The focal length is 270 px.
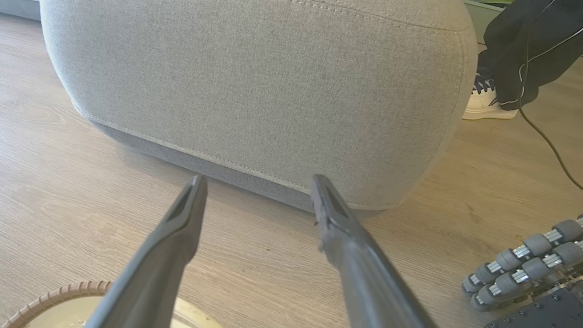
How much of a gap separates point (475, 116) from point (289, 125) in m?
0.745

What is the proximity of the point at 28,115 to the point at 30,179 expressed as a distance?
218mm

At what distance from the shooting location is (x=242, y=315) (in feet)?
1.143

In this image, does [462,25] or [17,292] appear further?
[17,292]

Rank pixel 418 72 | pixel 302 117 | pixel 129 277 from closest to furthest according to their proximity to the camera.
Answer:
pixel 129 277 < pixel 418 72 < pixel 302 117

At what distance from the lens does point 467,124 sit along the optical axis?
2.621ft

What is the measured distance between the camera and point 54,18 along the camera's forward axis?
0.292 m

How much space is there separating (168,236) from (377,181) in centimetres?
28.0

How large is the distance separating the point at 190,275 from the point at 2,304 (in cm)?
23.9

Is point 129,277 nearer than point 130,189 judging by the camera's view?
Yes

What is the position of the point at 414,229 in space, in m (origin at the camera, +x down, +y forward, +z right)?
(0.116, 0.499, 0.217)

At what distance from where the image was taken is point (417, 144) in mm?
288

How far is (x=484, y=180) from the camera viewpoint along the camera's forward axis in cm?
63.3

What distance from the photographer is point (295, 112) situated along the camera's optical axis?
0.281 metres

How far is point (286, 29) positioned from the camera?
0.241m

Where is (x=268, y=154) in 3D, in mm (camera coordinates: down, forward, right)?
(-11, 332, -29)

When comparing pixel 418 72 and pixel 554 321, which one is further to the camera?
pixel 554 321

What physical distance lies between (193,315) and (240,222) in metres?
0.246

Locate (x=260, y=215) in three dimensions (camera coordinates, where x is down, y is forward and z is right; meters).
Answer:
(0.088, 0.454, -0.054)

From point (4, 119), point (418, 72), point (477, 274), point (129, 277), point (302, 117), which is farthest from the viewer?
point (4, 119)

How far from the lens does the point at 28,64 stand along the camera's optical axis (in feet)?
2.179

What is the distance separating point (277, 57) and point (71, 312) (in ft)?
0.938

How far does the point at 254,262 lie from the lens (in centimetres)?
39.9
